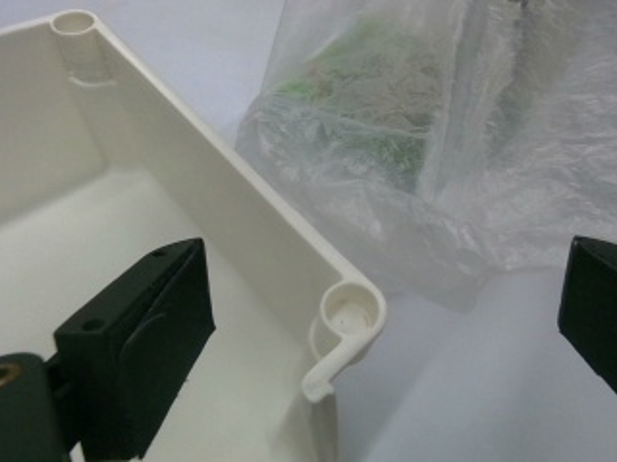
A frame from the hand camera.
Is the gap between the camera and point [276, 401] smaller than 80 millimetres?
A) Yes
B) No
B)
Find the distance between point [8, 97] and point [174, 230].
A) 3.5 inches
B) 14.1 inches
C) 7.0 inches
A)
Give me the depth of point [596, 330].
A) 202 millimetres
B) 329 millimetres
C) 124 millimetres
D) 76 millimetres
D)
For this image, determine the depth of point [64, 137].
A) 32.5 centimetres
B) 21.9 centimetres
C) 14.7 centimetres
B)
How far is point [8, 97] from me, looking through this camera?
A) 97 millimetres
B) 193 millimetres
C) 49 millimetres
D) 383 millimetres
B)
